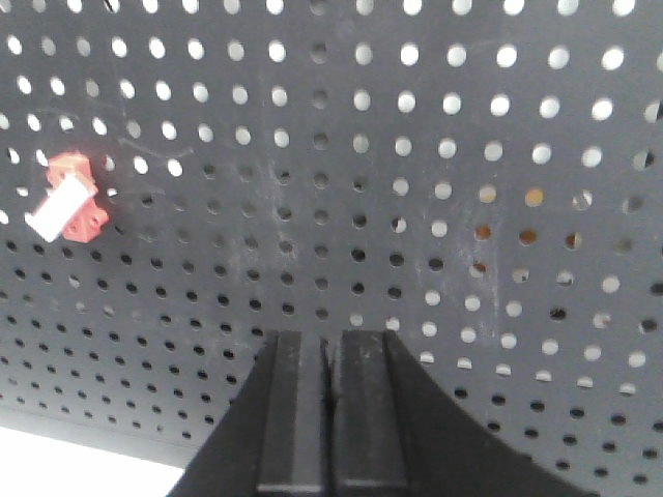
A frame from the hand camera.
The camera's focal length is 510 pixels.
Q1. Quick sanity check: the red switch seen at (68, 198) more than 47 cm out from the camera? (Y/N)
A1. N

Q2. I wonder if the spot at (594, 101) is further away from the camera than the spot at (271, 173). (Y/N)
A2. N

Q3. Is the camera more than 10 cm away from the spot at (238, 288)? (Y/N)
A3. Y

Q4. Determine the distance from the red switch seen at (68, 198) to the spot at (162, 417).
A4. 13.8 cm

